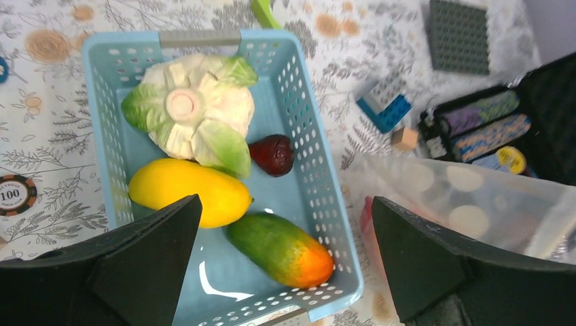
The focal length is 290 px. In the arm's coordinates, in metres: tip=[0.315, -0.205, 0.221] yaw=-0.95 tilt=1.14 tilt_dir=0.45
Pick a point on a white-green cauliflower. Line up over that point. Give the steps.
White-green cauliflower: pixel (190, 109)
Going straight down, the gripper lands at: (233, 220)
Error right in the image ≈ -0.050 m
Error up in the image ≈ 0.096 m
Image right, in the arm's axes = (cos(yaw), sin(yaw)) = (cos(-0.95), sin(-0.95)) = (0.582, -0.813)
Image up, in the arm's axes = (-sin(yaw), cos(yaw)) = (0.813, 0.582)
Move = error right × image right + error up × image up = -0.050 × (0.582, -0.813) + 0.096 × (0.813, 0.582) = (0.049, 0.097) m
Target = tip + move = (0.315, -0.205) + (0.049, 0.097) = (0.364, -0.108) m
Distance to move = √(0.049² + 0.097²) = 0.109 m
Lined up before moving (within 0.02 m)? 0.109 ≥ 0.02, so no
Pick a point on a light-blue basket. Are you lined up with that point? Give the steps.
Light-blue basket: pixel (102, 136)
Going straight down, the gripper lands at: (233, 220)
Error right in the image ≈ -0.118 m
Error up in the image ≈ 0.065 m
Image right, in the arm's axes = (cos(yaw), sin(yaw)) = (cos(-0.95), sin(-0.95)) = (0.582, -0.813)
Image up, in the arm's axes = (-sin(yaw), cos(yaw)) = (0.813, 0.582)
Move = error right × image right + error up × image up = -0.118 × (0.582, -0.813) + 0.065 × (0.813, 0.582) = (-0.016, 0.134) m
Target = tip + move = (0.315, -0.205) + (-0.016, 0.134) = (0.299, -0.071) m
Distance to move = √((-0.016)² + 0.134²) = 0.135 m
Lined up (within 0.02 m)? 0.135 ≥ 0.02, so no
